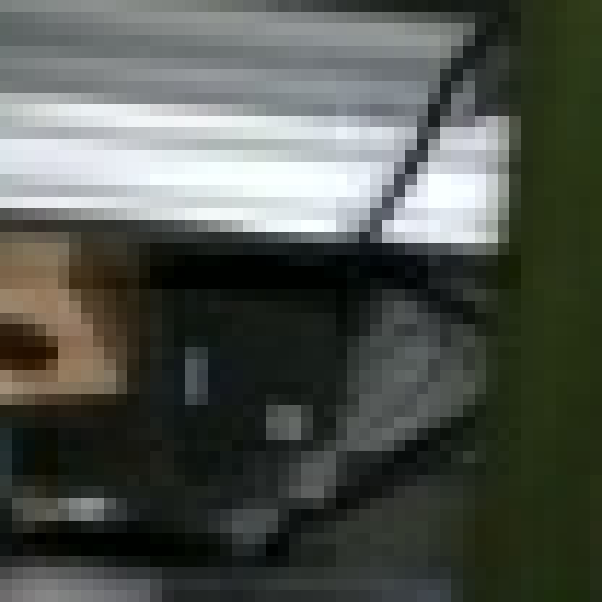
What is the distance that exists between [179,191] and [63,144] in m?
0.037

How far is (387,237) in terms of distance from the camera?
22.27 inches

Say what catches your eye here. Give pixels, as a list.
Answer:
- stem (584,318)

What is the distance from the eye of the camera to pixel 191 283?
1.453 m

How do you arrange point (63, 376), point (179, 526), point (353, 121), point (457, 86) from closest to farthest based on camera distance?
point (457, 86)
point (353, 121)
point (63, 376)
point (179, 526)

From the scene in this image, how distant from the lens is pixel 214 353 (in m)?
1.478

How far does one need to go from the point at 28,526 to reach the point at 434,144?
1554mm

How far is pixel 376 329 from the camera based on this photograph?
1.577m

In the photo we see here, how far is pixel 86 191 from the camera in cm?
56.3

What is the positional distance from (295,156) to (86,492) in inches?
56.63

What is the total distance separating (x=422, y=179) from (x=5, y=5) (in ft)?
0.457

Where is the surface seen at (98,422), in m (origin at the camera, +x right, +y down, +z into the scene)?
(-0.212, 0.129, 1.862)

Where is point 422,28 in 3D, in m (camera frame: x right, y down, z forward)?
(0.039, -0.085, 0.566)

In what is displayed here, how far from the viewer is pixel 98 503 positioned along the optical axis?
1.945m

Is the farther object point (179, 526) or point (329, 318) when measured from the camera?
point (179, 526)

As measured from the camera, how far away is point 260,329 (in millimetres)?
1463

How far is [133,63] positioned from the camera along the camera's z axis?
553 millimetres

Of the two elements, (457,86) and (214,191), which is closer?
(457,86)
